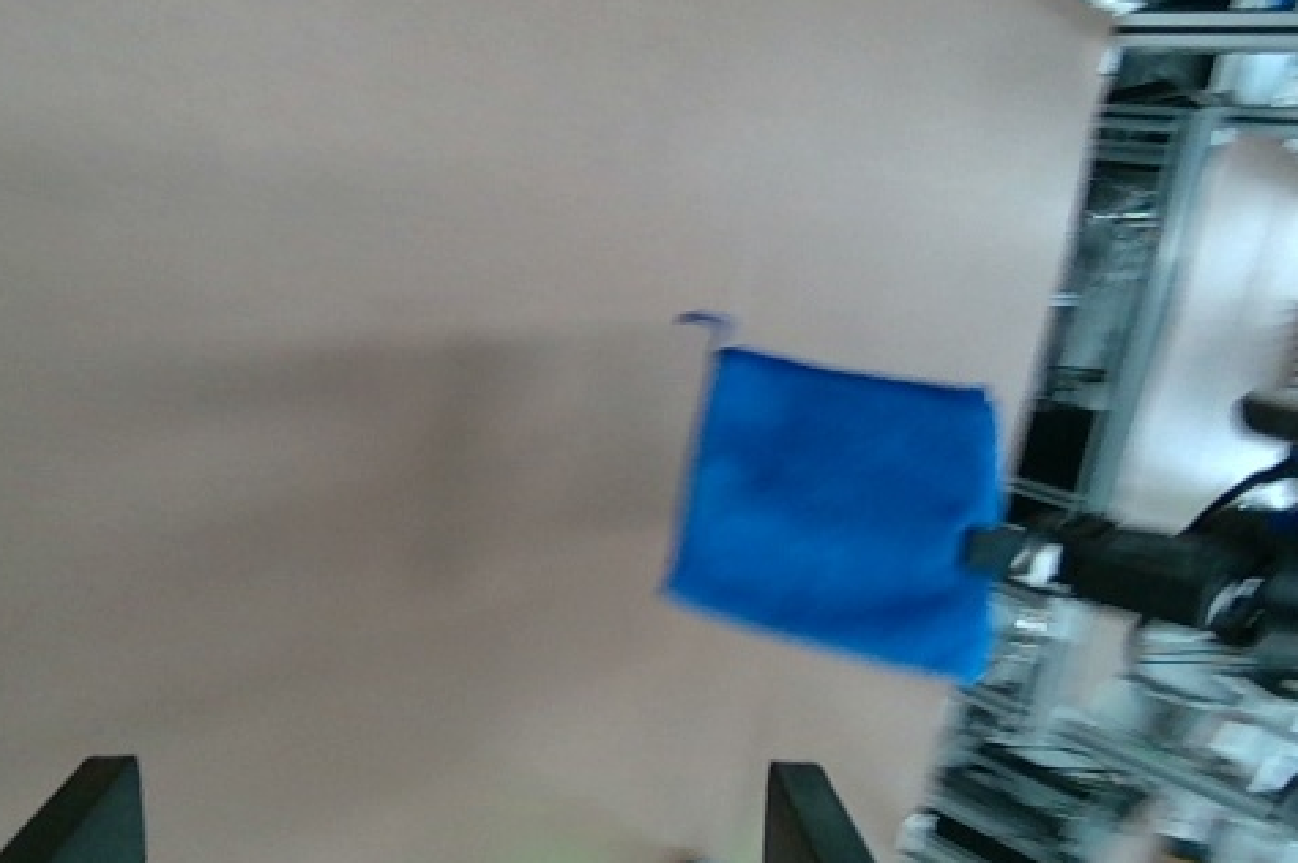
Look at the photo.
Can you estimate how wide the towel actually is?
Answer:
Roughly 0.147 meters.
